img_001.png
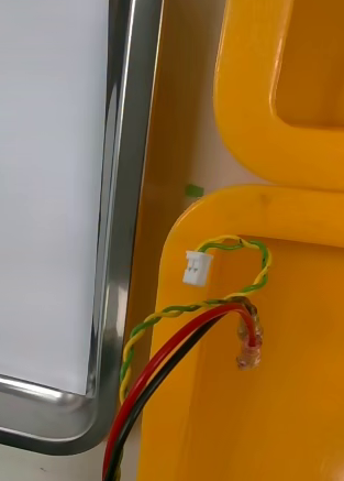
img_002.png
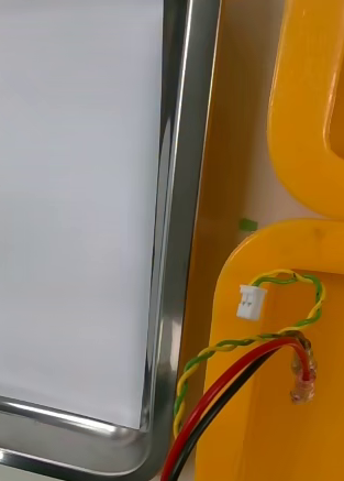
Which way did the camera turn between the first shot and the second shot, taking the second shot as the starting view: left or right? right
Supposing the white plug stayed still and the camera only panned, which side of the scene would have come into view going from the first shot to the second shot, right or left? left
